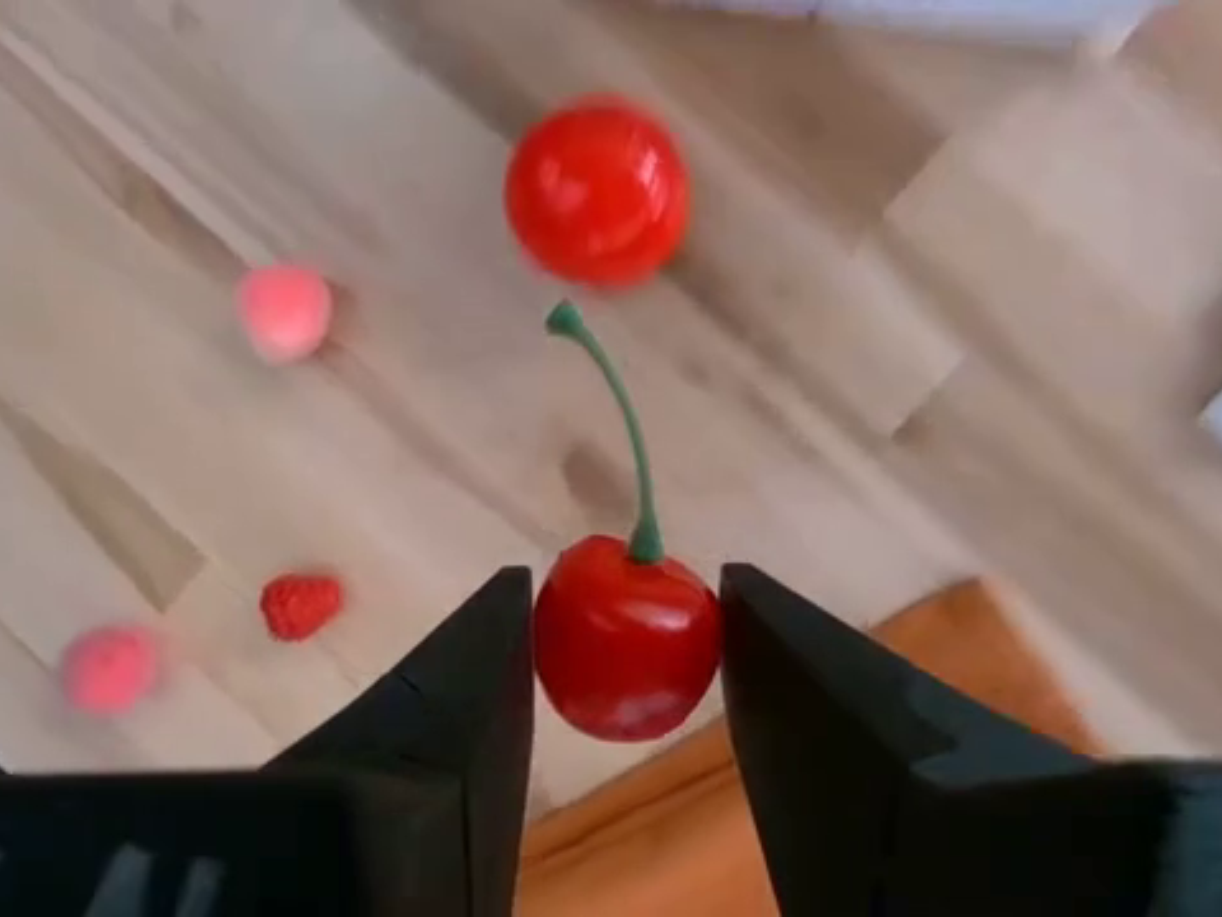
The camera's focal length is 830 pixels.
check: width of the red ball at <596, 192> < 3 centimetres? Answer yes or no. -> no
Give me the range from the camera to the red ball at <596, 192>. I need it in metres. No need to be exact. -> 0.22 metres
